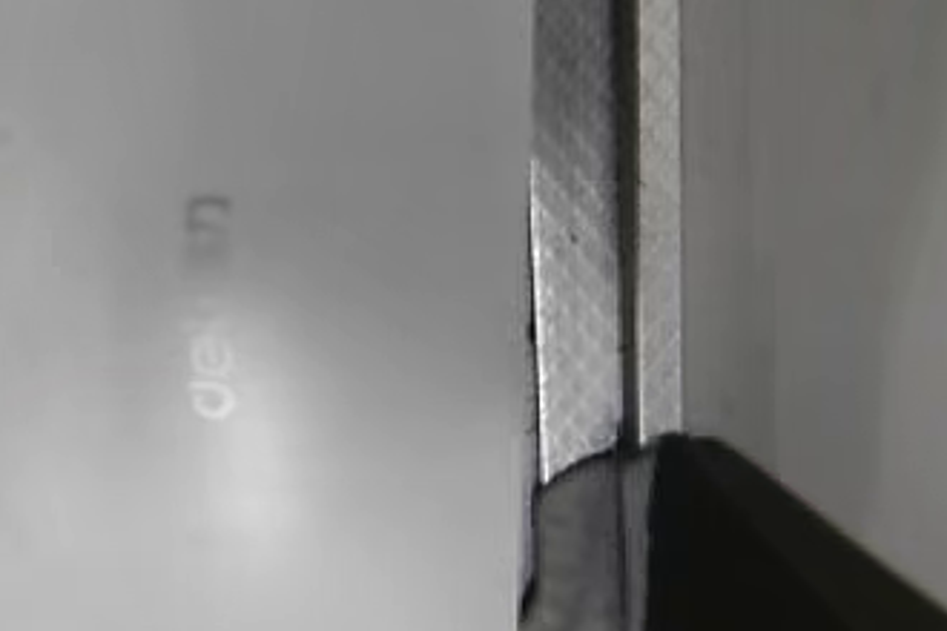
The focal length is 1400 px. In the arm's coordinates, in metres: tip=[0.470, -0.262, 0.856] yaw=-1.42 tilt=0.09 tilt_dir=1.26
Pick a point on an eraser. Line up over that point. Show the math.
Eraser: pixel (190, 184)
Going straight down, the gripper lands at: (281, 413)
Error right in the picture ≈ -0.010 m
Error up in the picture ≈ 0.024 m
Picture right, in the arm's axes = (cos(yaw), sin(yaw)) = (cos(-1.42), sin(-1.42)) = (0.150, -0.989)
Picture up, in the arm's axes = (-sin(yaw), cos(yaw)) = (0.989, 0.150)
Move = error right · picture right + error up · picture up = -0.010 · (0.150, -0.989) + 0.024 · (0.989, 0.150) = (0.022, 0.013) m
New position = tip + move = (0.470, -0.262) + (0.022, 0.013) = (0.492, -0.249) m
Distance to move = √(0.022² + 0.013²) = 0.026 m
Lined up before moving (within 0.02 m)? 0.026 ≥ 0.02, so no
